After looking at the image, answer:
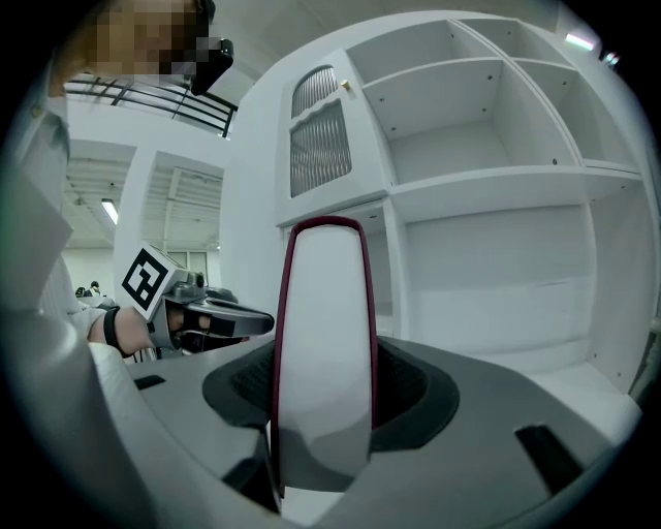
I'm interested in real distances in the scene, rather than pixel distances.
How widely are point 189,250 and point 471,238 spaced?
7.078m

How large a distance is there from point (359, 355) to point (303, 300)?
46mm

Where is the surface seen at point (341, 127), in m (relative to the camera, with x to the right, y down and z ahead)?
(0.025, -0.306, 0.294)

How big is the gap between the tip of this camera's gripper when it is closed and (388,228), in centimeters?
21.7

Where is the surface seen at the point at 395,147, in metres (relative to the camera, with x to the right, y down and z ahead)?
(0.227, -0.400, 0.456)

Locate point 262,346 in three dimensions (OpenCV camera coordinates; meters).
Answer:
(-0.042, 0.053, 0.085)

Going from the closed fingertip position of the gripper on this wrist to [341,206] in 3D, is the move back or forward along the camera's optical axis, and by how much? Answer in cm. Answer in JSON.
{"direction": "forward", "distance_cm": 19.6}

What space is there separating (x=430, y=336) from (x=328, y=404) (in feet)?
1.630

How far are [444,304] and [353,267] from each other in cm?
45.7

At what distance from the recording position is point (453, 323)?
378 mm

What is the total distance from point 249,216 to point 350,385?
3.787ft

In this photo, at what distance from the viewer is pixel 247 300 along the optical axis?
1018mm

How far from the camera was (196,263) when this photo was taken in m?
5.085

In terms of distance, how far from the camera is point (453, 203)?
0.276 meters

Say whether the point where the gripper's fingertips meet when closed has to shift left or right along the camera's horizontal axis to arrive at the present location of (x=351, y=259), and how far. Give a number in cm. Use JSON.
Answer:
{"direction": "right", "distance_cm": 2.1}

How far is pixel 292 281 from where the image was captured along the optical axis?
100 mm

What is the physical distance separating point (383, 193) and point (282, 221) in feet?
0.842

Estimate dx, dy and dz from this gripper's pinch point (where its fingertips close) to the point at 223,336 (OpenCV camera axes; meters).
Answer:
(-0.111, 0.030, 0.036)

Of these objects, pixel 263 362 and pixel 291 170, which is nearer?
pixel 263 362

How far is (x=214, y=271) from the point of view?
5.408 meters

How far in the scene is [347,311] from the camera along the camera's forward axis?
0.287ft

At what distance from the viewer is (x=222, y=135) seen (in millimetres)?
1468

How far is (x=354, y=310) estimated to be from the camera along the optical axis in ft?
0.287

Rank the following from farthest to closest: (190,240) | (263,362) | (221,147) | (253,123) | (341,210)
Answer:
(190,240) → (221,147) → (253,123) → (341,210) → (263,362)

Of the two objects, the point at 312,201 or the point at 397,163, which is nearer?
the point at 312,201

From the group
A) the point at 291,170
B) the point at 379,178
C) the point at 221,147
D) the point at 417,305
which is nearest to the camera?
the point at 379,178
